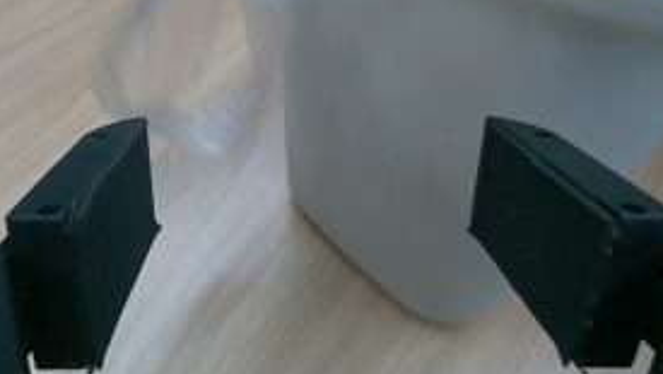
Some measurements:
point (66,297) camera depth: 7 cm
point (259,90) depth from viewpoint: 28 cm
depth to point (476,331): 21 cm
estimated depth of point (589,218): 8 cm
shallower of point (271,174) and point (49,278): Point (49,278)
point (290,288) distance from viewpoint: 21 cm
